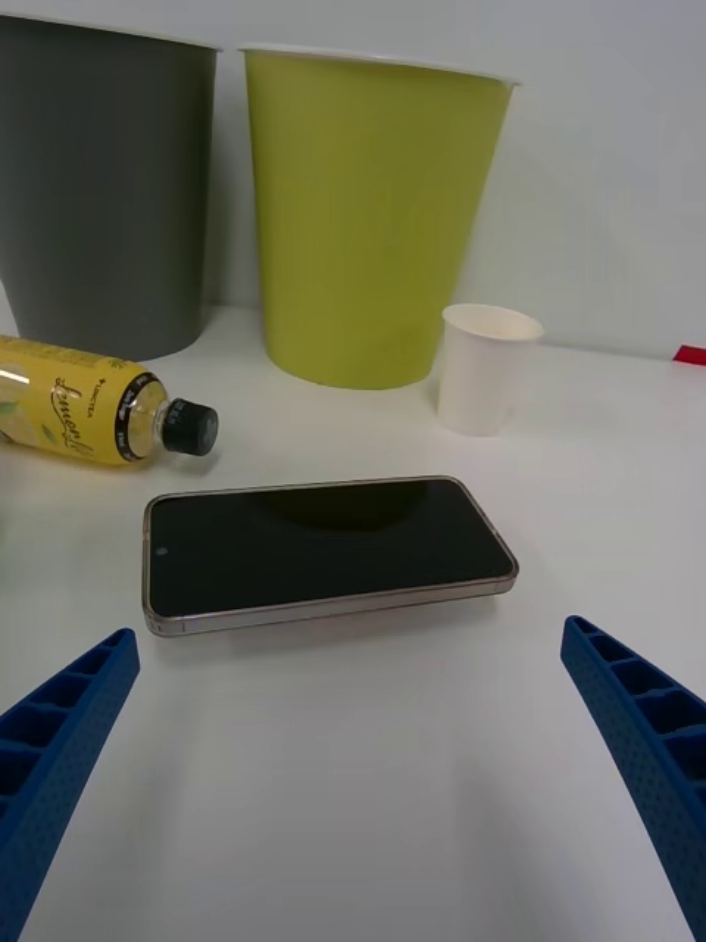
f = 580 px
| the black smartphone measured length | 6 in |
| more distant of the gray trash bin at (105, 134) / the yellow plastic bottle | The gray trash bin |
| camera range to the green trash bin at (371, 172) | 15 in |
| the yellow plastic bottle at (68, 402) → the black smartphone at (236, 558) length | 6 in |
